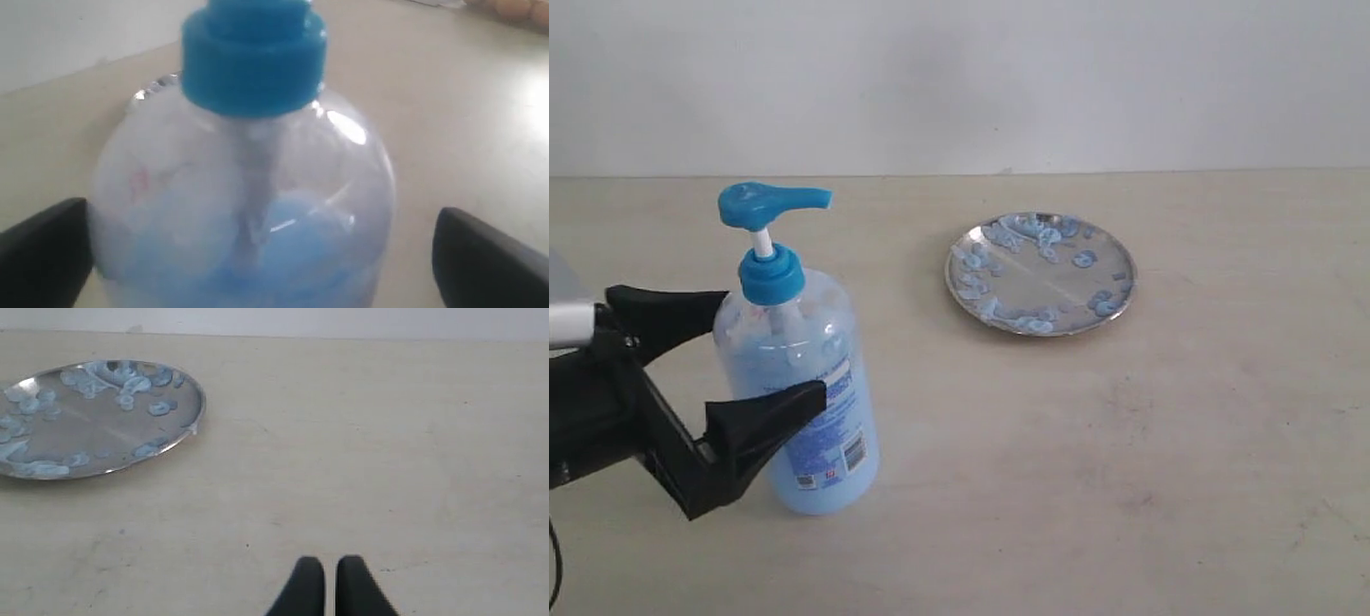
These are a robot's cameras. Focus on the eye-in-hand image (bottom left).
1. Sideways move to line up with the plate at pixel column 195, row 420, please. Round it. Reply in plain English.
0.12 m left, more or less.
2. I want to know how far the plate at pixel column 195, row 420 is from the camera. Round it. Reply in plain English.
Close to 0.47 m.
